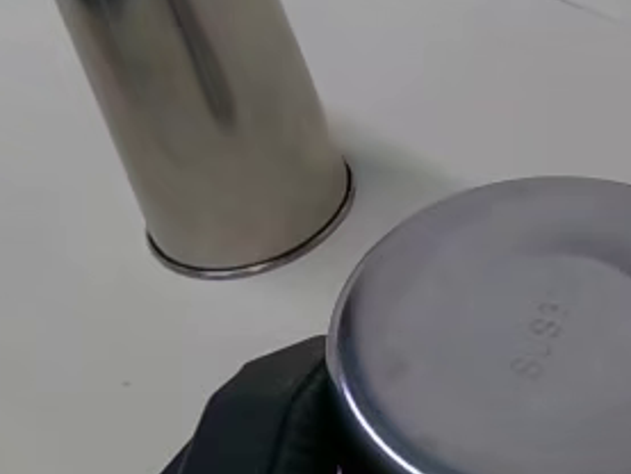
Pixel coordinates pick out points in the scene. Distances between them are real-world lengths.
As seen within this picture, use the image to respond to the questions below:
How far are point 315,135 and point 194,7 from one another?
0.05 metres

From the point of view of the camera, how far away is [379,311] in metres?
0.09

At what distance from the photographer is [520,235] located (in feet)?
0.32

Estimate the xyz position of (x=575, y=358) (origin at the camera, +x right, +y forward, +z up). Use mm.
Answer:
(24, 82, -11)

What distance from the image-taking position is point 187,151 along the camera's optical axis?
0.709 ft

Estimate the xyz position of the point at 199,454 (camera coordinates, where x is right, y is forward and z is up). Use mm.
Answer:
(-9, 73, -17)

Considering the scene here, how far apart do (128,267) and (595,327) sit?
0.551ft

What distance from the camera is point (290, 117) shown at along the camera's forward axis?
0.730ft

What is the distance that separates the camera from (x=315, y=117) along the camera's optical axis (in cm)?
23.1

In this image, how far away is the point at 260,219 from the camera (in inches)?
8.90

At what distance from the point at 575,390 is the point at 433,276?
21mm

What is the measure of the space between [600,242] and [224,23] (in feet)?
0.42

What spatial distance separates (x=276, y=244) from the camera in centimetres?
22.9

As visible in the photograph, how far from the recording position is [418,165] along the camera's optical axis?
0.804ft

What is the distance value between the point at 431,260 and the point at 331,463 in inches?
0.94

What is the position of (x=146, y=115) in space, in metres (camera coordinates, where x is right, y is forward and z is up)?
(-0.037, 0.213, 0.027)

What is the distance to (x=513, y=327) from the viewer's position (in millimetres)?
86
